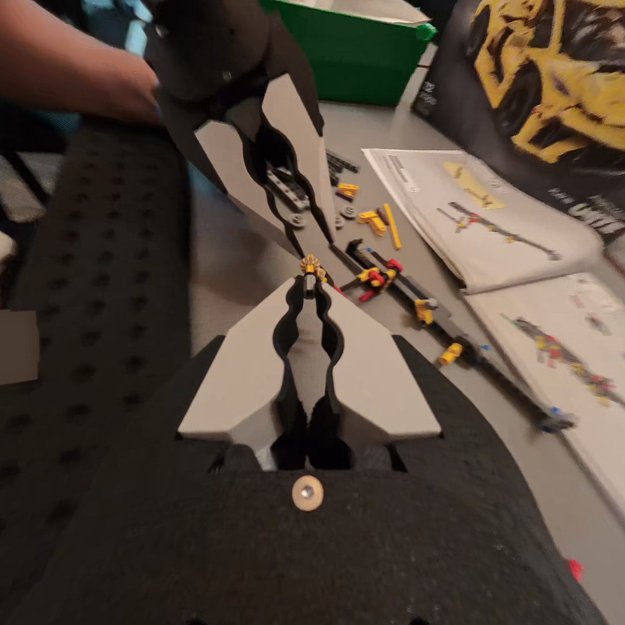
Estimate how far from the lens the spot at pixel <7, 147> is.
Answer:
Around 0.292 m
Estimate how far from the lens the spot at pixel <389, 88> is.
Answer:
Around 0.447 m
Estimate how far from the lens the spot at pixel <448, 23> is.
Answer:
Around 0.393 m
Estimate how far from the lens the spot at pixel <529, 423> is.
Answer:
Around 0.200 m
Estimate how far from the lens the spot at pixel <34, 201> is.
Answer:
Around 1.073 m
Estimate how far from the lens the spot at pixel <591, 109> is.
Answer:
Around 0.314 m
